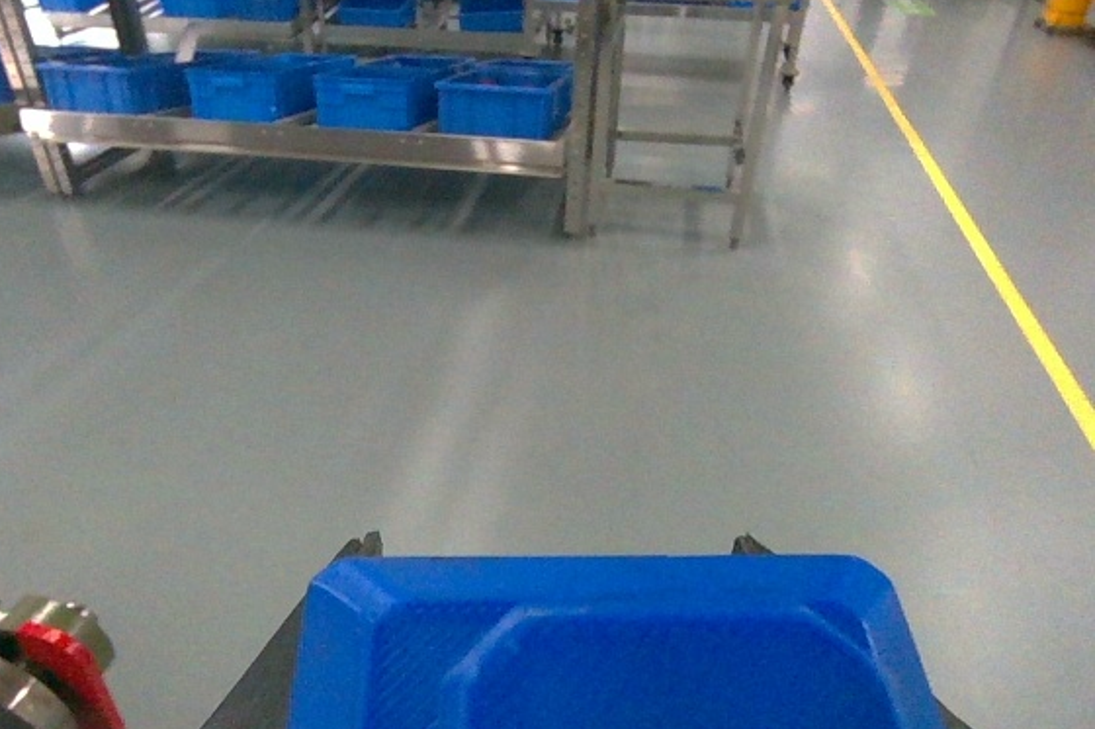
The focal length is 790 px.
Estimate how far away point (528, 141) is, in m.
2.37
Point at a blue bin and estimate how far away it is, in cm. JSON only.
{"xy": [558, 702], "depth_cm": 6.0}
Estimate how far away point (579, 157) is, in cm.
250.0
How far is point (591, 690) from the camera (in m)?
0.06
